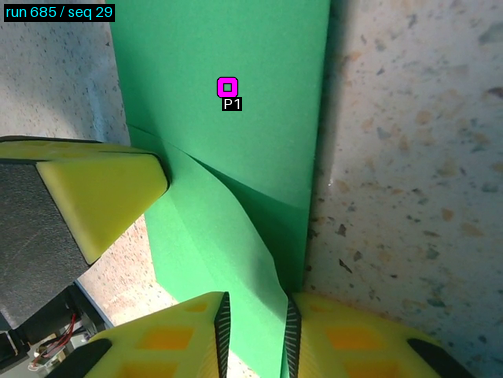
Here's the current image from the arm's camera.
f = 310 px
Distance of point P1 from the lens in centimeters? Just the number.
8.4
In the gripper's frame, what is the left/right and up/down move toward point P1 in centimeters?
0.8 to the left and 6.1 up
